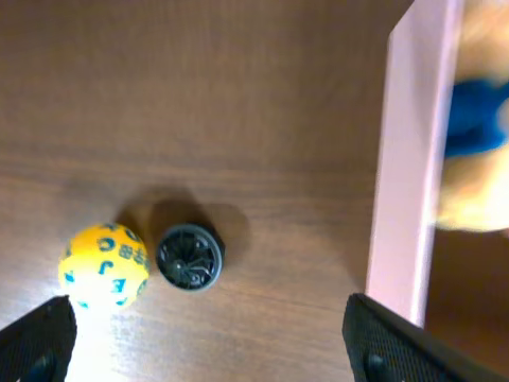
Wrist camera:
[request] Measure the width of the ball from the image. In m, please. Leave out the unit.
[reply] 0.063
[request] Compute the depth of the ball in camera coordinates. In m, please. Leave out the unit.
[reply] 0.235
